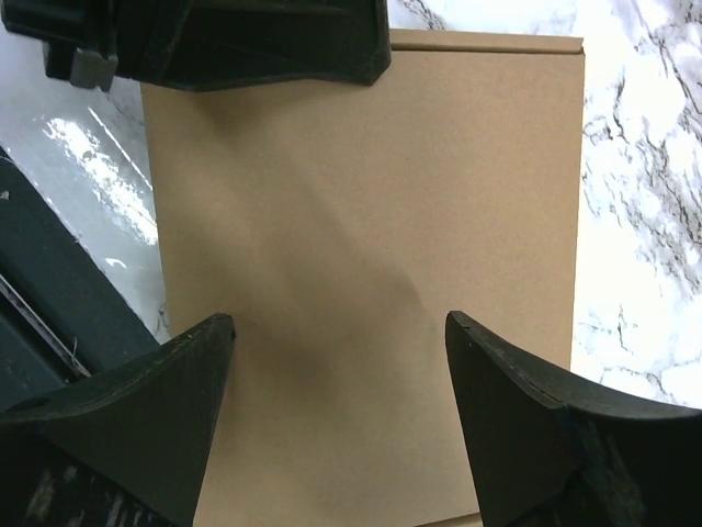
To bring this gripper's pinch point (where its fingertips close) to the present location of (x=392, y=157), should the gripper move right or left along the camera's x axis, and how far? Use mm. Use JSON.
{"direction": "right", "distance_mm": 20}

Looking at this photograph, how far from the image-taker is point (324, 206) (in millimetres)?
154

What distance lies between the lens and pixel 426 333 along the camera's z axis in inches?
6.68

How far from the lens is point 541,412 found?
0.242 feet

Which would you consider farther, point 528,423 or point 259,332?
point 259,332

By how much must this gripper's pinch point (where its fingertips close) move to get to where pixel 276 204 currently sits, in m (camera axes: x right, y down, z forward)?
(-0.021, -0.041, 0.003)

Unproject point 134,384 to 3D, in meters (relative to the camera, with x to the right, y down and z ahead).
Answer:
(-0.045, 0.024, 0.087)

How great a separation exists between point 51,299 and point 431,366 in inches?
6.06

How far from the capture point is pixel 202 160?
14.5 centimetres

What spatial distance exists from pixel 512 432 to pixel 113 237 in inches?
6.22

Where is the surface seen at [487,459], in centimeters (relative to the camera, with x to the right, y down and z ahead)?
(3.2, 4.7, 10.4)

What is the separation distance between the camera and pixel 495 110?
159 millimetres

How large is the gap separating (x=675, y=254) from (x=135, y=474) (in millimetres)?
265

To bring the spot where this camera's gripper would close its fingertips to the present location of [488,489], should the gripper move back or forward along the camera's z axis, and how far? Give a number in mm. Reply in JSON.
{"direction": "back", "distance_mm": 45}

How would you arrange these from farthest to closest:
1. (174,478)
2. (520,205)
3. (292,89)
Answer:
(520,205)
(292,89)
(174,478)

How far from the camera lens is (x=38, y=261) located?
0.166m

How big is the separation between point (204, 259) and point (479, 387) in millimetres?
100

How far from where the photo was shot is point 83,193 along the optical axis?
6.47 inches

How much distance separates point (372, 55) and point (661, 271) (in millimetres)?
199

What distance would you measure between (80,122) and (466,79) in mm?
144

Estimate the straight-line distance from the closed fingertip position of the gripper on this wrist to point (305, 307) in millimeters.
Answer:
17

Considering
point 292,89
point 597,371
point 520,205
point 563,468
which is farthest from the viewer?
point 597,371

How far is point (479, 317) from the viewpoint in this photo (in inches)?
6.80

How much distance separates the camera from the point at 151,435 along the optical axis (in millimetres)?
91

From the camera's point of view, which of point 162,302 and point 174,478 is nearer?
point 174,478

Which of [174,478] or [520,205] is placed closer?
[174,478]

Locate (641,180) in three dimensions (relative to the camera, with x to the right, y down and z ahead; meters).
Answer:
(0.147, -0.043, 0.217)
